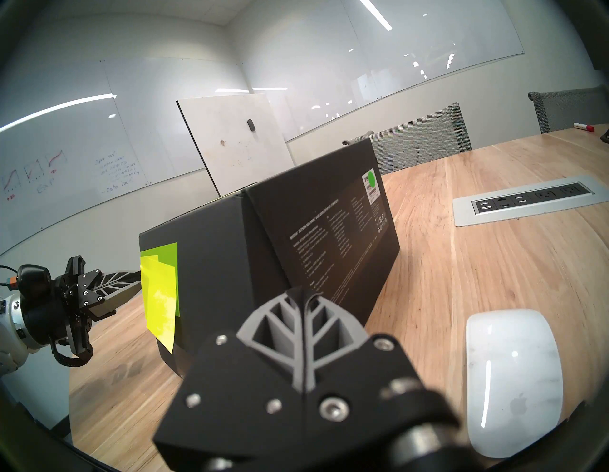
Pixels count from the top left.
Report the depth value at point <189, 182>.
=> approximately 2.10 m
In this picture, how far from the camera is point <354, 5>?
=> approximately 1.96 m
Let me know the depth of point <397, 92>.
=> approximately 2.18 m
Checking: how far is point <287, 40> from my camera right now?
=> approximately 2.44 m
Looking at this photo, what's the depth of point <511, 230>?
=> approximately 0.24 m
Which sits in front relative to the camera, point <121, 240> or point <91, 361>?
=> point <91, 361>
